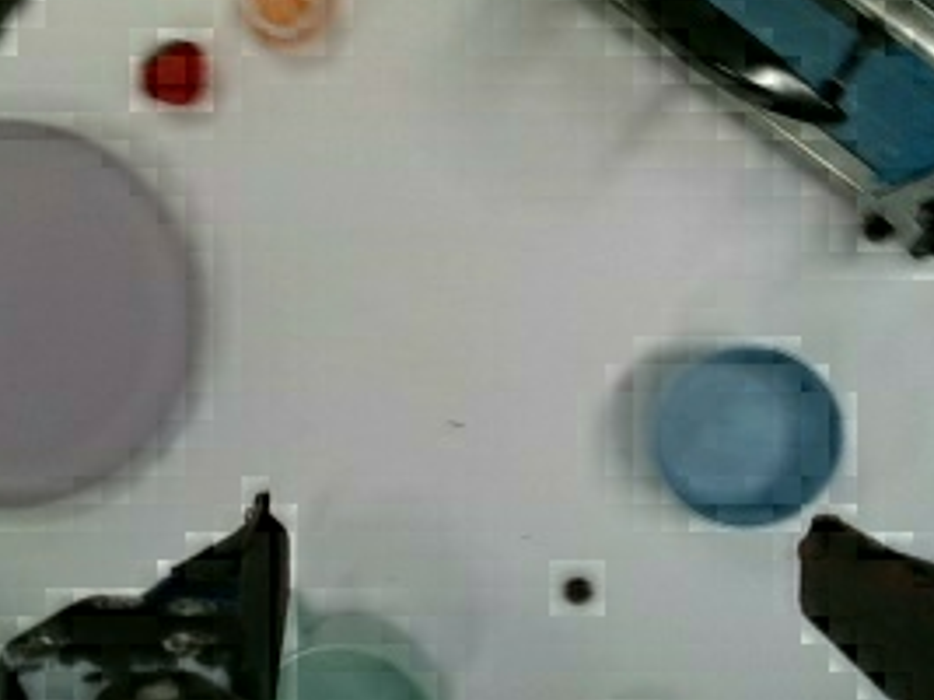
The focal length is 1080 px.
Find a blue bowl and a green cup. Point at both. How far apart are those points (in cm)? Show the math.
Blue bowl: pixel (743, 432), depth ≈ 59.9 cm
Green cup: pixel (358, 680), depth ≈ 59.1 cm
Difference in the image plane ≈ 25.3 cm
Depth difference = 59.9 - 59.1 = 0.8 cm
Straight-line distance = √(difference in the image plane² + depth difference²) = √(25.3² + 0.8²) = 25.3 cm
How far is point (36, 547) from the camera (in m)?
0.585
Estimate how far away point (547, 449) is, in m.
0.609
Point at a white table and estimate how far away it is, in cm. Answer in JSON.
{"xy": [446, 260], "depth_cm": 60.6}
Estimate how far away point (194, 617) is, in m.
0.118
